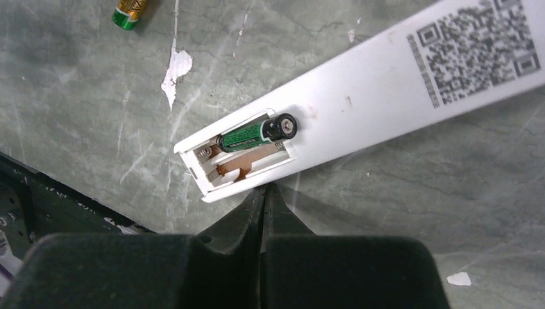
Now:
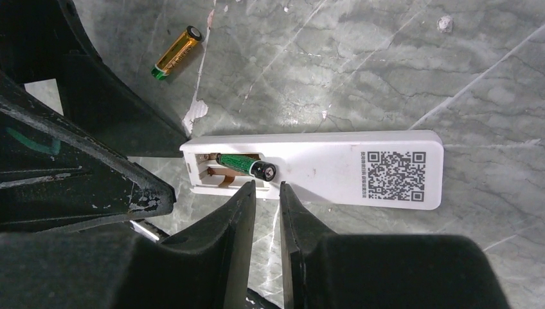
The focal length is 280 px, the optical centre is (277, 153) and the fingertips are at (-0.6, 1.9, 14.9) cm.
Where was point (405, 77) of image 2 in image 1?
out of view
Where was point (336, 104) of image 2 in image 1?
[368, 16]
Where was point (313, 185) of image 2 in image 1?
[354, 121]
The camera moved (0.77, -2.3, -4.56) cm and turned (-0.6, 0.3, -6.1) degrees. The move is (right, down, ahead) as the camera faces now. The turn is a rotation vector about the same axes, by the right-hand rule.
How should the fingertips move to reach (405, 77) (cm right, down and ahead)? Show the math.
In image 1: out of view, so can't triangulate
Depth by eye ≈ 13.5 cm
Right of the camera = (x − centre x) × depth / focal length = (405 − 277) × 13.5 / 280 = 6.2 cm
Down from the camera = (y − centre y) × depth / focal length = (77 − 153) × 13.5 / 280 = -3.7 cm
Offset = (right, down, depth) − fingertips = (6.2, -3.7, 13.5) − (-0.6, 1.9, 14.9) = (6.8, -5.6, -1.4) cm
Between the fingers? no
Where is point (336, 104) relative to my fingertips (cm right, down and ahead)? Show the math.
In image 1: (368, 16)
Lens distortion: small
With the camera's turn undone = (368, 16) rotated by (0.6, -0.3, 6.1) degrees = (381, 23)
Shift in y = 23 − 104 = -81 px
Pixels from centre = 23 − 153 = -130 px
Depth = (focal length × move down − pixels from centre × move ahead) / shift = (280 × (-2.3) − (-130) × (-4.56)) / (-81) = (-644 − 592.8) / (-81) = -1236.8 / (-81) = 15.3 cm
Right of the camera = (x − centre x) × depth / focal length = (336 − 277) × 15.3 / 280 = 3.2 cm
Down from the camera = (y − centre y) × depth / focal length = (104 − 153) × 15.3 / 280 = -2.7 cm
Offset = (right, down, depth) − fingertips = (3.2, -2.7, 15.3) − (-0.6, 1.9, 14.9) = (3.8, -4.6, 0.4) cm
Between the fingers? no
